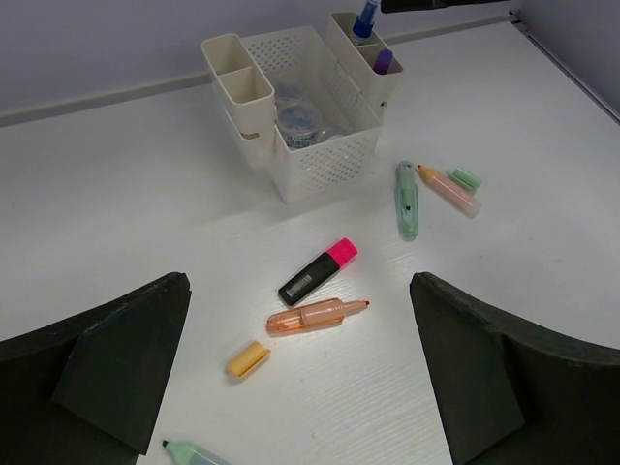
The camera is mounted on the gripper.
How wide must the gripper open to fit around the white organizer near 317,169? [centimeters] Roughly 16.5 cm
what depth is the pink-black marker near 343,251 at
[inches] Roughly 17.6 in
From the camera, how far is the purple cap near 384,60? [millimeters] Roughly 441 mm
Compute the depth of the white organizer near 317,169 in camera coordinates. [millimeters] Roughly 448 mm
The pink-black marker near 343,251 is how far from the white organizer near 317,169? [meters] Roughly 0.102 m
